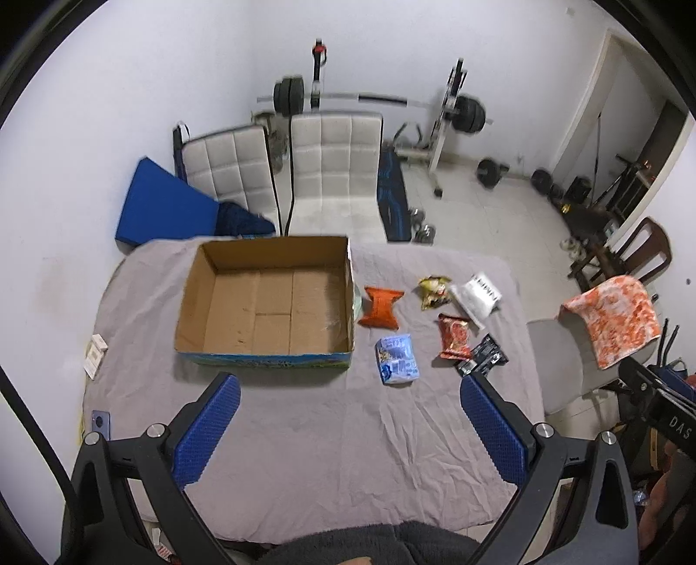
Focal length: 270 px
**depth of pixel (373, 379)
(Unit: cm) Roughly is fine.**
~42 centimeters.

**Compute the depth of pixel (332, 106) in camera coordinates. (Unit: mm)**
~1639 millimeters.

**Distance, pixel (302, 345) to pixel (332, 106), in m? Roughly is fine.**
~1.93 meters.

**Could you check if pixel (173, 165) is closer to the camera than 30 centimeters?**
Nope.

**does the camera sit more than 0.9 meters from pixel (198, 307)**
Nope.

